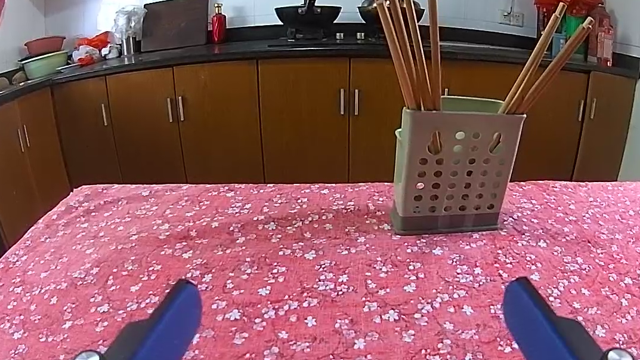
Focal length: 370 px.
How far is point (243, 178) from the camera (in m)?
1.508
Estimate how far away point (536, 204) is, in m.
0.446
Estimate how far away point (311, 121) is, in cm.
142.8
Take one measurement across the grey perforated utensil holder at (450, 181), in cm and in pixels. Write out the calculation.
Physical size ≈ 14.5 cm
Opposite edges: (453, 231), (462, 97)
Size in pixels = sqrt((462 - 453)^2 + (231 - 97)^2) = 134 px
